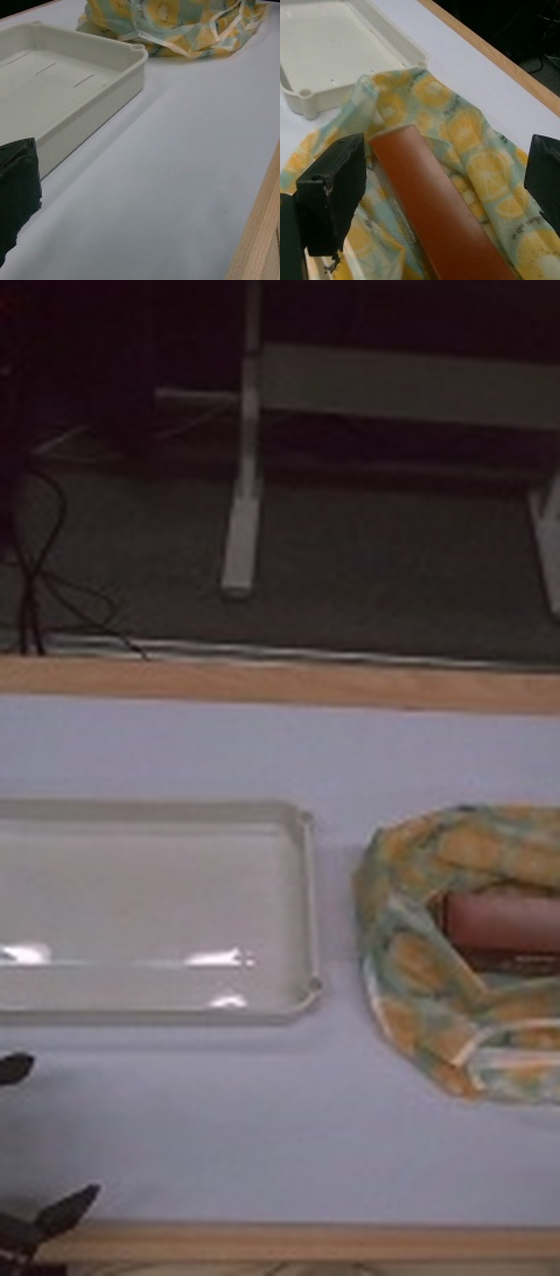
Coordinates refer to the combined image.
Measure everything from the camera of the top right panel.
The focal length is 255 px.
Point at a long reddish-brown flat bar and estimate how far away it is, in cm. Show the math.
Location: (435, 204)
Edges: (413, 230), (461, 198)
Size in pixels = sqrt((461 - 413)^2 + (230 - 198)^2) = 58 px
Physical size: about 4.7 cm
Distance = focal length * physical size / size in pixels = 255 * 4.7 / 58 = 20.7 cm
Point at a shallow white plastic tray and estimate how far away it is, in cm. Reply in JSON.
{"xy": [300, 92], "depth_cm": 28.8}
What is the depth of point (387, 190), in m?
0.233
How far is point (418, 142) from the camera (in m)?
0.241
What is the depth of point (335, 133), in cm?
20.3
